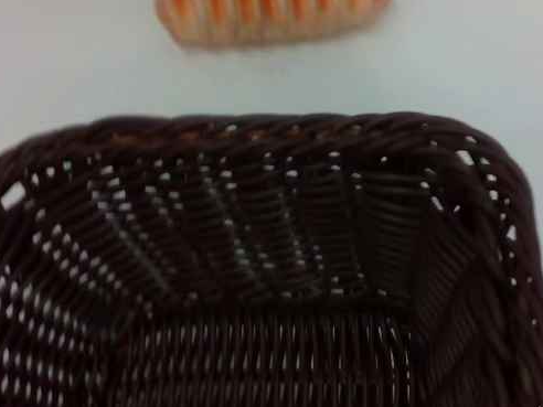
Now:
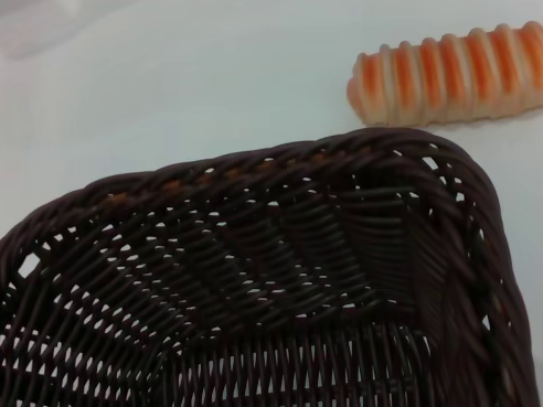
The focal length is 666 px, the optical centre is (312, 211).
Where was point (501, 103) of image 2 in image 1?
[317, 22]
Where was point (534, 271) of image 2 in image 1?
hidden
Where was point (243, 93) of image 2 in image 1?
[37, 5]
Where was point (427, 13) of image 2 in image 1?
out of view
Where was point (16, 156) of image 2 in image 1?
out of view
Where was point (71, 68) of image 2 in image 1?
out of view
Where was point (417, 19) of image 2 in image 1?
out of view
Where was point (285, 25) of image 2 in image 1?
out of view
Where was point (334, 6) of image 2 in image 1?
out of view
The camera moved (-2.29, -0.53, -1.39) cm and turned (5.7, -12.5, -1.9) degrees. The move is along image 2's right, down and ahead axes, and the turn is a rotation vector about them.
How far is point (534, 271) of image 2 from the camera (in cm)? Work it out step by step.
Same point in image 1: hidden, so can't triangulate
Estimated depth ~ 36.8 cm
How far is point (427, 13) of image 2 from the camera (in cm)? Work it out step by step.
Same point in image 1: out of view, so can't triangulate
Estimated depth ~ 51.2 cm
